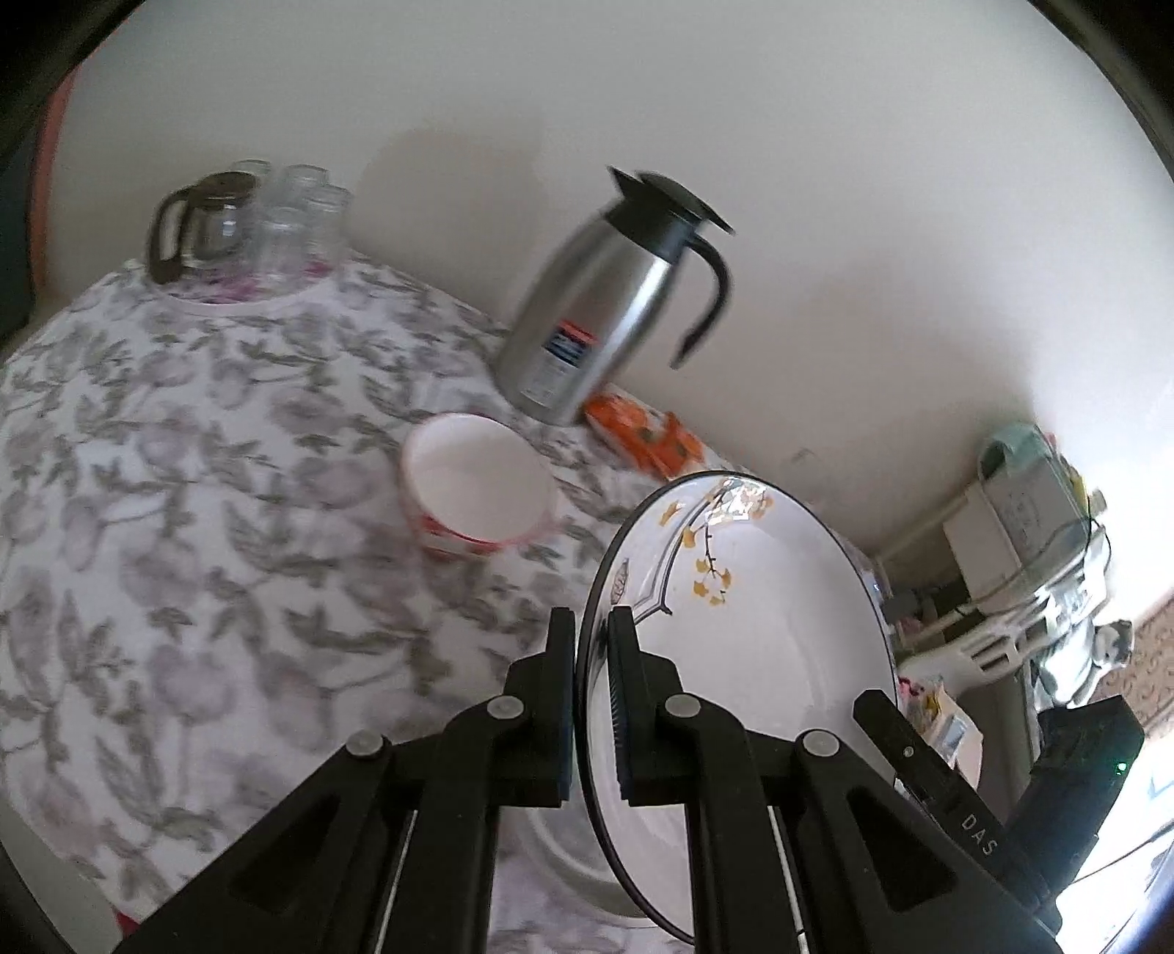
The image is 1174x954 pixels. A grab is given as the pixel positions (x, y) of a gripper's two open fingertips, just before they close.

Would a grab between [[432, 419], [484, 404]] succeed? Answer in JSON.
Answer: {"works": false, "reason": "misses"}

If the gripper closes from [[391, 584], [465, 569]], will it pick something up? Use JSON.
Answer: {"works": false, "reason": "finger_hits_object"}

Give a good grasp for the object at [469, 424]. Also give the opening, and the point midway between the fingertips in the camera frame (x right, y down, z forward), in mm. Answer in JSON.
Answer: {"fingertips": [[367, 500], [436, 492]], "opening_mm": 54, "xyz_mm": [-130, -6, 303]}

